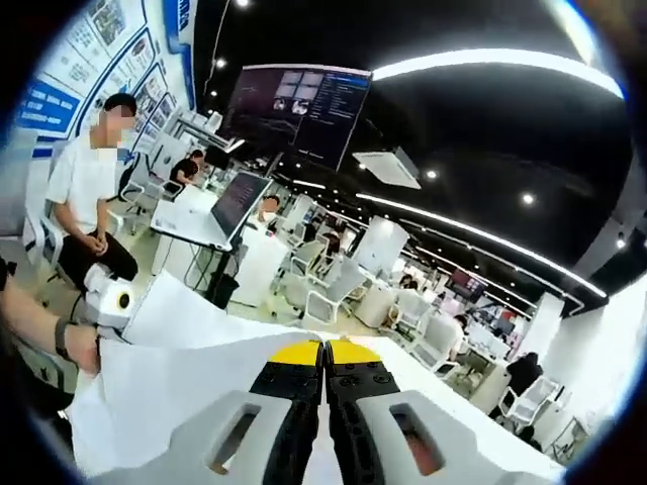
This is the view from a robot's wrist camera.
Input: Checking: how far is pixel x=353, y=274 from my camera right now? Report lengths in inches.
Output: 88.4 inches
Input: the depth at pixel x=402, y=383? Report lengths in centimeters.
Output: 59.7 centimeters
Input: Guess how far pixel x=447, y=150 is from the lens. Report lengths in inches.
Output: 89.9 inches
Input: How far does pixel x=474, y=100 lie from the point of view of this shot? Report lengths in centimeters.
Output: 130.1 centimeters
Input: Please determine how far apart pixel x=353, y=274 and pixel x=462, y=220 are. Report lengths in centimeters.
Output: 302.0 centimeters
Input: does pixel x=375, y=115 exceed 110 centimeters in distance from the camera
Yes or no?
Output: yes
